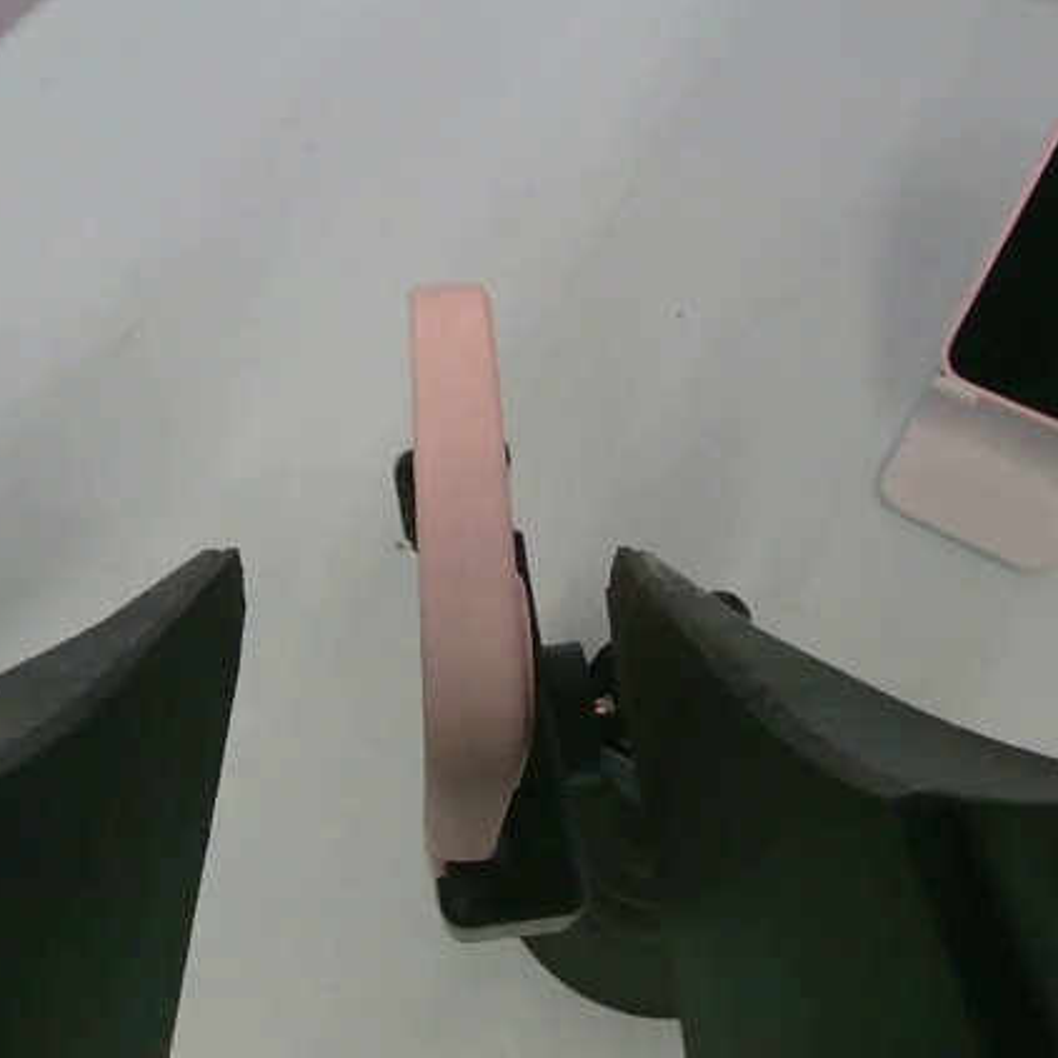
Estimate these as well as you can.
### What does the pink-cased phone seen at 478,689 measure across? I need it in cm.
around 1.2 centimeters

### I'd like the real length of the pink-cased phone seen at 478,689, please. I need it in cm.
around 9.0 centimeters

